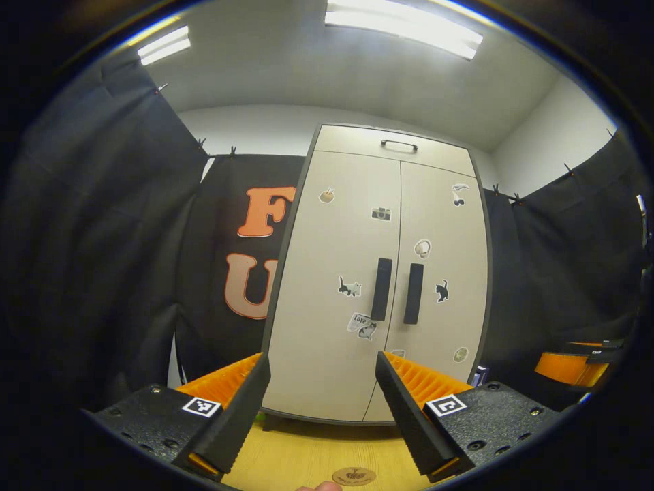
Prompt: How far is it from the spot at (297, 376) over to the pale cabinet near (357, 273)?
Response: approx. 29.5 cm

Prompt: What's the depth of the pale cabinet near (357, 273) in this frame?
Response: approx. 45.5 cm

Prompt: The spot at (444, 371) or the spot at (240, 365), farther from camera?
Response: the spot at (444, 371)

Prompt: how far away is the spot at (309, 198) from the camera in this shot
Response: approx. 52.3 cm

